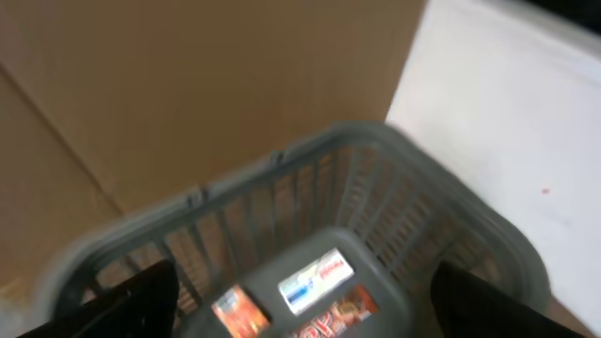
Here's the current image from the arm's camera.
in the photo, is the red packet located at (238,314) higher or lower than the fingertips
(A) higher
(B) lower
B
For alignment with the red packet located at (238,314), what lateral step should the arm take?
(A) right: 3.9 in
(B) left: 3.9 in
B
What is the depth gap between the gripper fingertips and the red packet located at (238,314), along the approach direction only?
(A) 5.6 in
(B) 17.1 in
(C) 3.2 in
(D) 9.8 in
D
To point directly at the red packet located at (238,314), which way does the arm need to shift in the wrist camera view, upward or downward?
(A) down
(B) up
A
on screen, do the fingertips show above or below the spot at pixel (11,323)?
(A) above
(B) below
A
